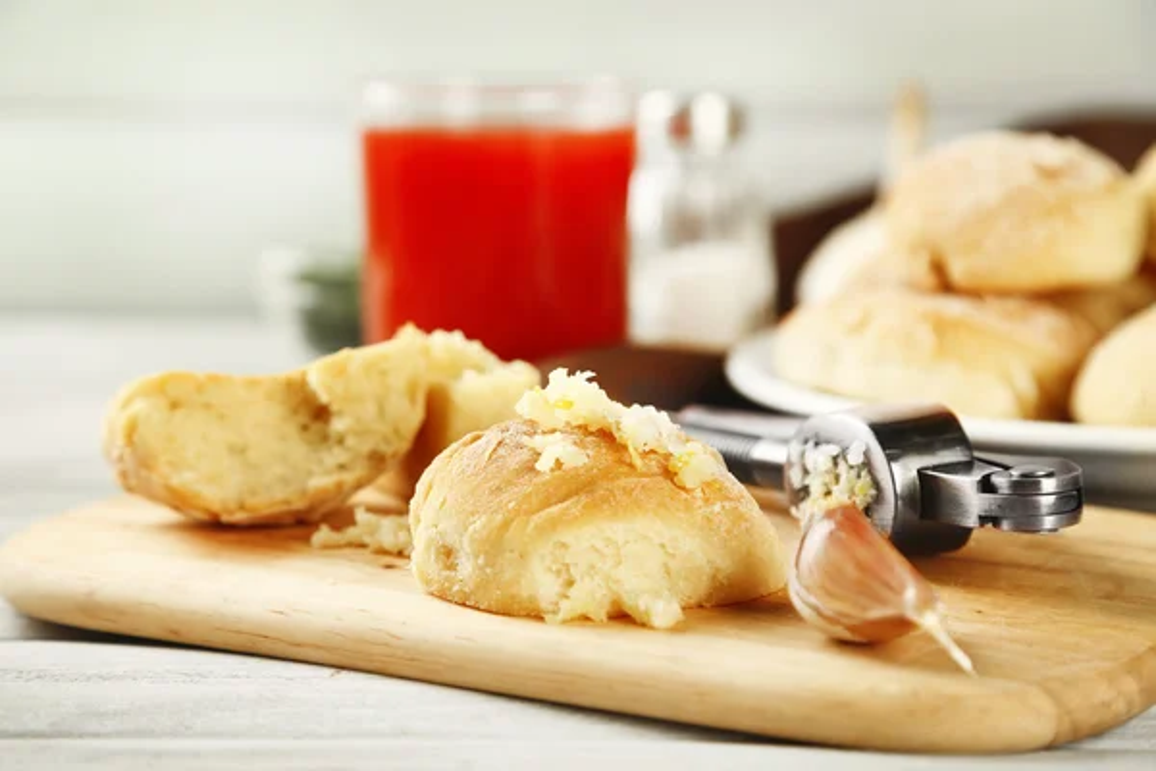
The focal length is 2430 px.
Say the depth of the glass of tomato juice located at (498,212). [mm] Tell me briefly. About 699 millimetres.
I'm trying to tell which is farther from the camera, the garlic press located at (900,471) or the salt shaker located at (696,228). Answer in a sentence. That would be the salt shaker.
is the surface at (891,421) further away than 210 millimetres from cam
True or false? True.
distance from camera to the surface at (831,334) in mm? Answer in a sentence. It's roughly 618 millimetres from the lens.
what is distance of the surface at (821,459) to the camera
[mm] Tell me briefly. Around 511 millimetres.
